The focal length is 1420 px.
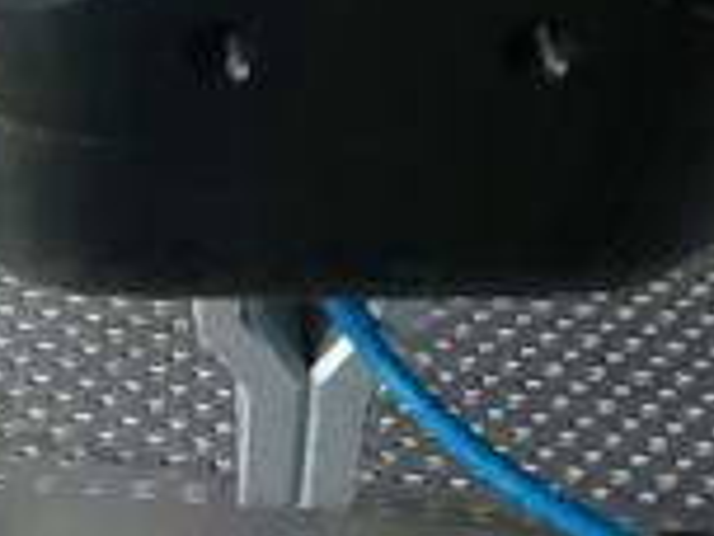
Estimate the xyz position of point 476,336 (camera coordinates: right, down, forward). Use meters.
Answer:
(0.055, 0.032, 0.667)

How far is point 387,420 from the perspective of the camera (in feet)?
2.04

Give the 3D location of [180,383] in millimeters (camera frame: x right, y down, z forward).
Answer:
(-76, 50, 613)

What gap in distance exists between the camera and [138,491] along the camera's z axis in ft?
1.86

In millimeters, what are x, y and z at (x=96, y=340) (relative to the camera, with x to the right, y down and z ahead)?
(-115, 32, 622)

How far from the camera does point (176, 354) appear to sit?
62.5 cm

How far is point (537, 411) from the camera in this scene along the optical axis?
639 mm

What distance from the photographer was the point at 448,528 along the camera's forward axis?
58.3 cm

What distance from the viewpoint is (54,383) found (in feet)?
1.97

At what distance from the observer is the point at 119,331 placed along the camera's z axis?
628 millimetres

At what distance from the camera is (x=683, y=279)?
719 millimetres

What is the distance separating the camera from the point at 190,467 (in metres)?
0.58
